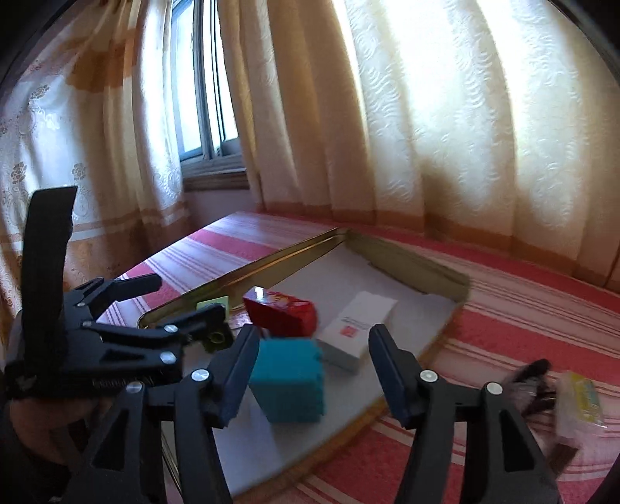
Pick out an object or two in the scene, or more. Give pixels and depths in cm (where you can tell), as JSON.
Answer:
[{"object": "teal block", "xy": [287, 380], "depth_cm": 11.8}, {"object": "yellow label", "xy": [580, 402]}]

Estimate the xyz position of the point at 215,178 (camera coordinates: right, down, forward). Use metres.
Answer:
(-0.326, -0.294, 0.709)

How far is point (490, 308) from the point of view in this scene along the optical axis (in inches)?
8.93

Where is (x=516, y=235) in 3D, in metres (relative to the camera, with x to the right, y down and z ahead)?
(0.342, -0.054, 0.289)

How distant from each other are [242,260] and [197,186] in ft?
1.930

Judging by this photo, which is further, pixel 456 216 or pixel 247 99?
pixel 247 99

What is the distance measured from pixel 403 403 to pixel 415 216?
37.2 cm

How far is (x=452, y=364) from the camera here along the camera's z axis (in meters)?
0.178

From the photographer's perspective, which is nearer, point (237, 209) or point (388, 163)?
point (388, 163)

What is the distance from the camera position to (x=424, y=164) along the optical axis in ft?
1.127

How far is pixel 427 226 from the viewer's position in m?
0.395

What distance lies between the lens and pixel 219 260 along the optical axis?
1.288ft

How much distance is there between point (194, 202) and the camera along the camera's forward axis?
83.9 centimetres

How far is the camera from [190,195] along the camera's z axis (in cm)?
83.6

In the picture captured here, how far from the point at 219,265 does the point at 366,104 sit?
354 millimetres

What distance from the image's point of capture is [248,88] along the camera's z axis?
0.428 m

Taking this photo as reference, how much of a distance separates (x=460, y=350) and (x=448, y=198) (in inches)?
10.31

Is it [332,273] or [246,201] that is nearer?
[332,273]
